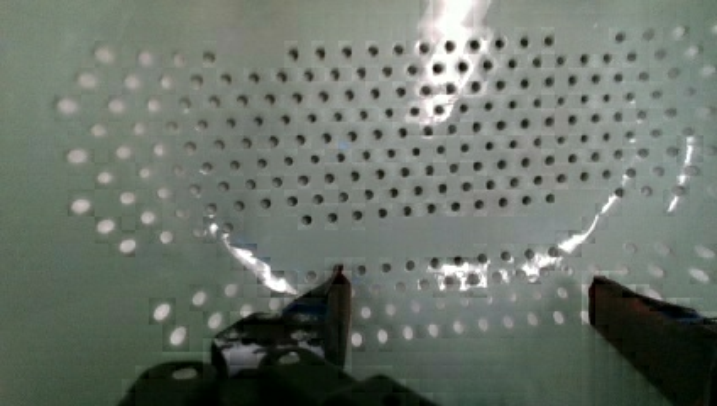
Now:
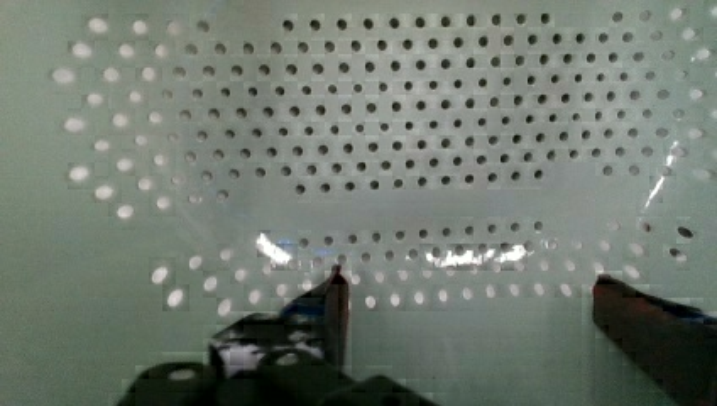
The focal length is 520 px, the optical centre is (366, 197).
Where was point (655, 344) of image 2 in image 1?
on the gripper
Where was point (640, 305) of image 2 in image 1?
on the gripper
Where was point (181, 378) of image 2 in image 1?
on the gripper
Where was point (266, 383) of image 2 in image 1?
on the gripper
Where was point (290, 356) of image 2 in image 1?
on the gripper
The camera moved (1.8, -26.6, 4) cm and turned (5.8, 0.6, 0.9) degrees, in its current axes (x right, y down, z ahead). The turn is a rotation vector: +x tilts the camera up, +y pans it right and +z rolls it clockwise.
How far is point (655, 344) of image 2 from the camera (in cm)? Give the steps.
Match in image 1: it moves with the camera, so can't triangulate
Depth by eye ≈ 13.7 cm
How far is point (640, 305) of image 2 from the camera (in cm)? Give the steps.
Match in image 1: it moves with the camera, so can't triangulate
Depth by eye ≈ 14.4 cm
